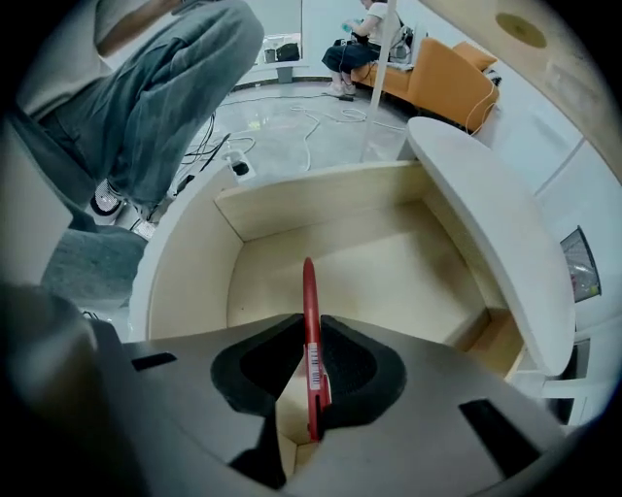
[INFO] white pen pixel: Not visible
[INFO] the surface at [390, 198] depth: 19 centimetres
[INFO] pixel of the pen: [311, 321]
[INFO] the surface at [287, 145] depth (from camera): 47 centimetres
